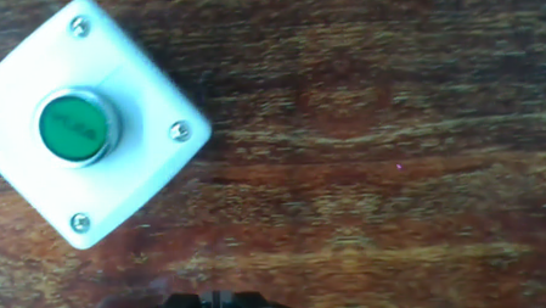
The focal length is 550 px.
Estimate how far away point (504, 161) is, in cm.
28.5
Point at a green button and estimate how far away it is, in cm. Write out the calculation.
Position in the image: (73, 122)
Edges: (39, 129), (107, 129)
Apparent size = 107 - 39 = 68 px
True size ≈ 2.4 cm
Depth = focal length · true size / apparent size = 550 · 2.4 / 68 = 19.4 cm
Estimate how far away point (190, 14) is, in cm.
27.4
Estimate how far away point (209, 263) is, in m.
0.286
